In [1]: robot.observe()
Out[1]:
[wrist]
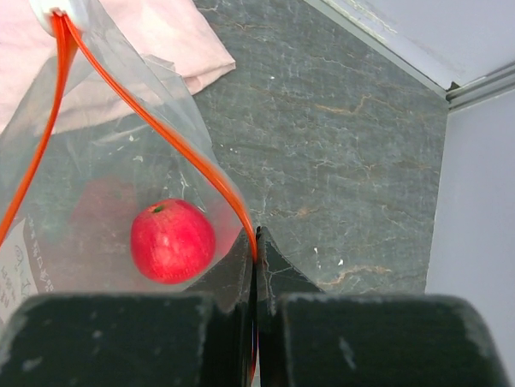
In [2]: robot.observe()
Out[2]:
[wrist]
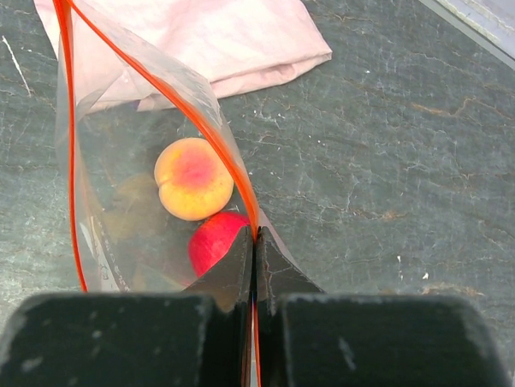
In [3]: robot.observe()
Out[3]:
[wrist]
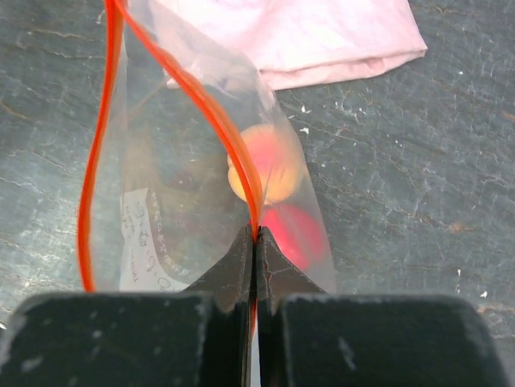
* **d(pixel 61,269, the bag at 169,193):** 5.3 inches.
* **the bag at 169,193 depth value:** 14.3 inches.
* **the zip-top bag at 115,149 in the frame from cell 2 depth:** 14.1 inches.
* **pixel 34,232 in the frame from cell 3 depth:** 13.4 inches.
